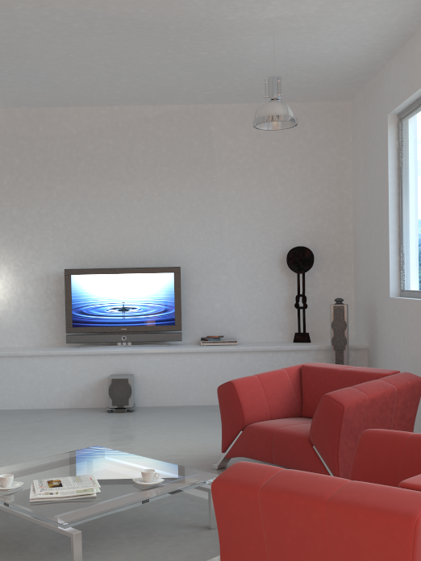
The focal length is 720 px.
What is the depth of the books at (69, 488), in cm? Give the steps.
Edges: (30, 492), (100, 485)
Real span ~ 38.0 cm
Span in pixels = sqrt((100 - 30)**2 + (492 - 485)**2) = 70 px
Distance from the camera = focal length * real span / span in pixels = 720 * 38.0 / 70 = 390.9 cm
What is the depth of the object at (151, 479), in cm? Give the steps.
Edges: (132, 480), (164, 480)
Real span ~ 17.5 cm
Span in pixels = 164 - 132 = 32 px
Distance from the camera = focal length * real span / span in pixels = 720 * 17.5 / 32 = 393.8 cm
